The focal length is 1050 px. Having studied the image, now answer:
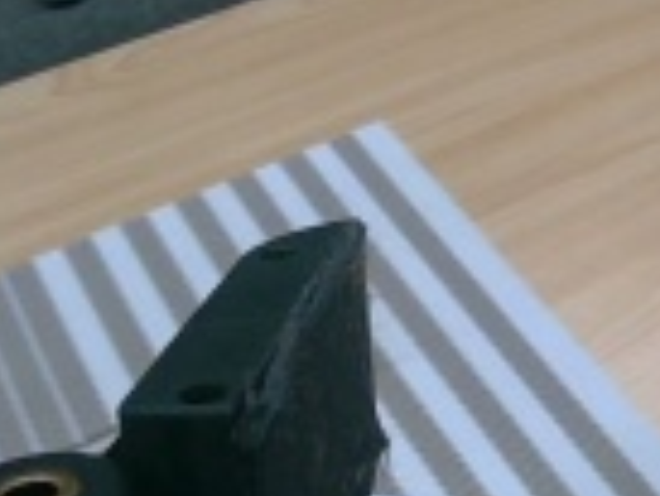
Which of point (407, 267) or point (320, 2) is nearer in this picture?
point (407, 267)

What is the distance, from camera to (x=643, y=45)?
482mm

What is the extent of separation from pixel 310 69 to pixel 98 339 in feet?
0.544

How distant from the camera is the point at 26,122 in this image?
49.6 cm

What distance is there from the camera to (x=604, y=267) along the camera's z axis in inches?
15.34

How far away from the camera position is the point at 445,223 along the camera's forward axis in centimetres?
41.8

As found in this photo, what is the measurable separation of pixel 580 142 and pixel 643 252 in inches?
2.71

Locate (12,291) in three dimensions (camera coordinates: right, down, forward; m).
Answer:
(-0.113, 0.018, 0.425)

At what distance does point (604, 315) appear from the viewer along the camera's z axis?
1.225ft

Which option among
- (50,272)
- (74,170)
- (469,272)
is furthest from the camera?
(74,170)

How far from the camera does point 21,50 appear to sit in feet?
5.745

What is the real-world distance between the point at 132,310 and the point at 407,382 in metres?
0.108

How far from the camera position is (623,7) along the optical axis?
1.655 feet

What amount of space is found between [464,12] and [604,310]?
200mm

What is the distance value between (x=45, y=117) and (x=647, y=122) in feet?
0.853

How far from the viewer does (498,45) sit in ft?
1.625

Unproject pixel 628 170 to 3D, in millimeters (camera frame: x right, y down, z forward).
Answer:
(124, -33, 424)

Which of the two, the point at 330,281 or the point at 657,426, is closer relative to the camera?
the point at 330,281

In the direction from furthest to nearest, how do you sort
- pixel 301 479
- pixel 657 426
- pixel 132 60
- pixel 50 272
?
pixel 132 60
pixel 50 272
pixel 657 426
pixel 301 479

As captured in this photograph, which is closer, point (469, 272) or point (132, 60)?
point (469, 272)

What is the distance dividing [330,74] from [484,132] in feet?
0.266

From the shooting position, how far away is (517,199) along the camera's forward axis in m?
0.422

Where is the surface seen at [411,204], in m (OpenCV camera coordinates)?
(0.034, -0.017, 0.427)
